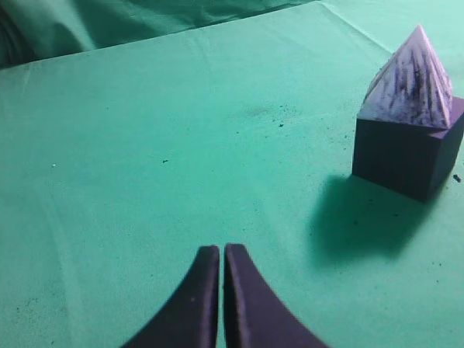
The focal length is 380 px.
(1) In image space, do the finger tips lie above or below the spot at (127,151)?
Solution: Below
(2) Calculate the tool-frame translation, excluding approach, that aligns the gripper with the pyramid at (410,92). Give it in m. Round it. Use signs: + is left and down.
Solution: (-0.13, -0.03)
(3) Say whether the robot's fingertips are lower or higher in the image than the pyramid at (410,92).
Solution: Lower
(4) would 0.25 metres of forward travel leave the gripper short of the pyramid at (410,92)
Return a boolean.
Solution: False
